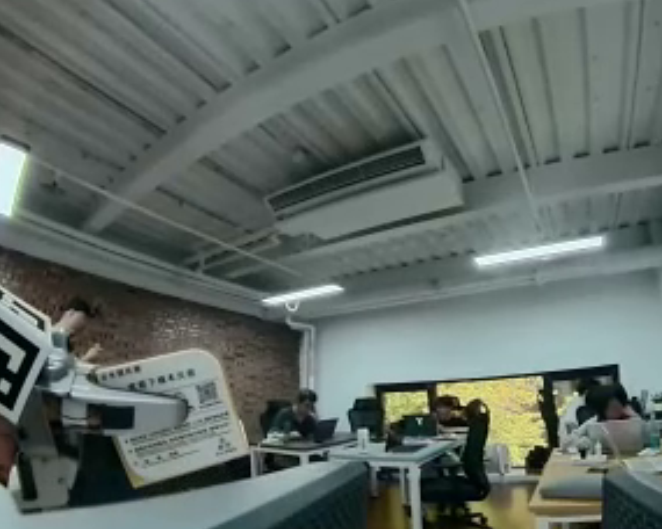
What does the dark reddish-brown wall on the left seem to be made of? Brick
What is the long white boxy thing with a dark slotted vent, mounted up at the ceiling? It is an air conditioning unit.
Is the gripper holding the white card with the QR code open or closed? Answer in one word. Closed
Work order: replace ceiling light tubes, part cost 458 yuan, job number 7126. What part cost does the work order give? The work order gives a part cost of 458 yuan.
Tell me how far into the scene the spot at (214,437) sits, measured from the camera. 0.33 meters
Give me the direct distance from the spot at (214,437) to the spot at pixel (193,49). 2.17 meters
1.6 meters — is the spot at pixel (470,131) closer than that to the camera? No
